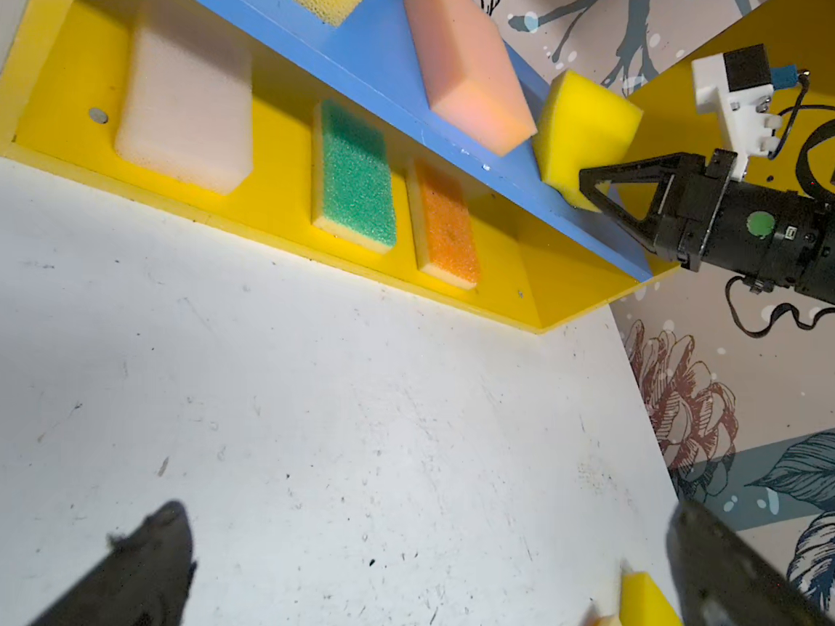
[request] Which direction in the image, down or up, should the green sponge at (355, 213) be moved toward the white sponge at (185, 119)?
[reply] up
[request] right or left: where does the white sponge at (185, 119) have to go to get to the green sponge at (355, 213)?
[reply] right
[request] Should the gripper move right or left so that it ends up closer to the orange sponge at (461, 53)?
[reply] right
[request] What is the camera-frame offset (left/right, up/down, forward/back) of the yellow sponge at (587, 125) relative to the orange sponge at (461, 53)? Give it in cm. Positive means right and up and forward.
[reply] [10.3, -1.7, 9.7]
